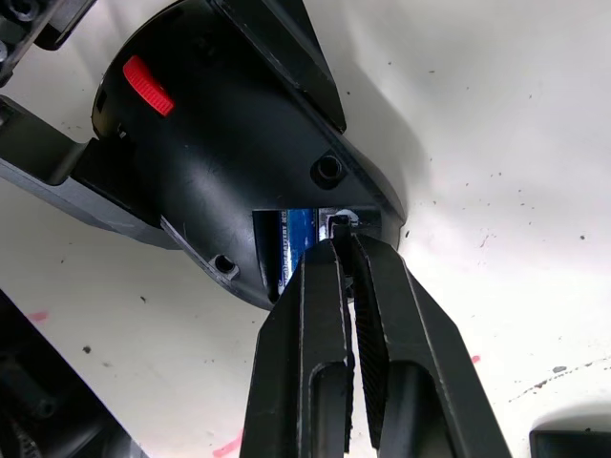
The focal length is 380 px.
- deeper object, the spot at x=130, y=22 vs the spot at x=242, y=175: spot at x=130, y=22
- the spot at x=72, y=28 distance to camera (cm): 10.2
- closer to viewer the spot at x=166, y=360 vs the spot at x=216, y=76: spot at x=216, y=76
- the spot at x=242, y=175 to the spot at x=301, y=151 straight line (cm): 1.7
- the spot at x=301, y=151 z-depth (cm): 9.9
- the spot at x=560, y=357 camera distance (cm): 12.6
